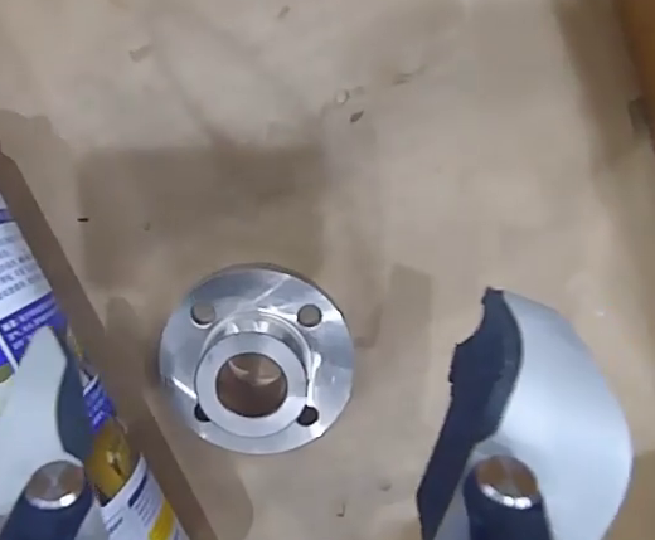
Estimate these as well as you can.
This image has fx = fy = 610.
Query: What's the depth to the box floor at x=353, y=72 (m)?
Result: 0.161
Query: If I'm looking through this camera, how far away is the point at x=569, y=168 (m)?
Result: 0.168
Query: What's the depth of the round metal flange at x=255, y=375 in this frame (m)?
Result: 0.166
Query: Which of the point at x=533, y=523 or the point at x=650, y=466 is the shorter distance from the camera?
Result: point at x=533, y=523
